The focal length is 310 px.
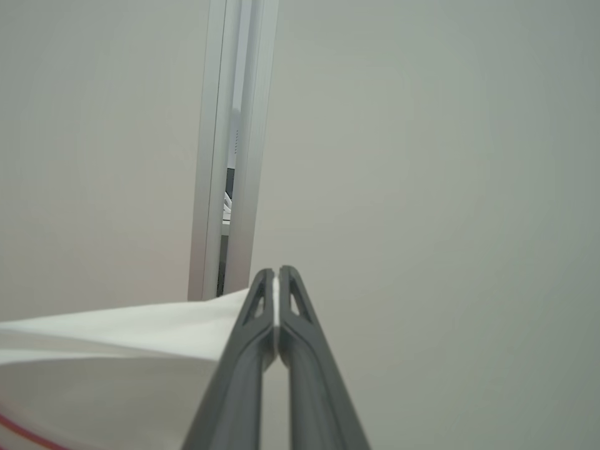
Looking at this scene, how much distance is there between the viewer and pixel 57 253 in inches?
13.98

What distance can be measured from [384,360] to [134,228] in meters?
0.356

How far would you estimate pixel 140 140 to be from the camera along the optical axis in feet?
1.181

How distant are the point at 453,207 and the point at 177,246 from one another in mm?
339

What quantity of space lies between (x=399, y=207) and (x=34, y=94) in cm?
45.5

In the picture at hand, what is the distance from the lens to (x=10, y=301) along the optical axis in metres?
0.350

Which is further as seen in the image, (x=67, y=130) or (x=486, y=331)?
(x=486, y=331)

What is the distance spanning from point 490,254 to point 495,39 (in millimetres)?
251

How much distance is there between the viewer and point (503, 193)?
0.395m

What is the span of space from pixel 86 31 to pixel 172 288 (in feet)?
1.028

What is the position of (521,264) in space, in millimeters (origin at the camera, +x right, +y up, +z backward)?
(274, -49, -399)

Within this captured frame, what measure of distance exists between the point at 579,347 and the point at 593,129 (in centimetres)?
27.5

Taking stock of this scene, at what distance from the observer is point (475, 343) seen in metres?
0.399

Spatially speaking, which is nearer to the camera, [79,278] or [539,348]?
[79,278]

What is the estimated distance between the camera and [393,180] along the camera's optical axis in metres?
0.389

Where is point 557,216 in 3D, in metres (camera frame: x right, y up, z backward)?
(0.316, 0.010, -0.400)

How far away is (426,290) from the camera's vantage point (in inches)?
15.53

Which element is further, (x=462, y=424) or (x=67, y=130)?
(x=462, y=424)

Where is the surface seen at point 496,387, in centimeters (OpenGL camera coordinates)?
(25.6, -21.2, -40.1)

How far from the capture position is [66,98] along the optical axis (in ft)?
1.137

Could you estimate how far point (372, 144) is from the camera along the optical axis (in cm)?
38.6
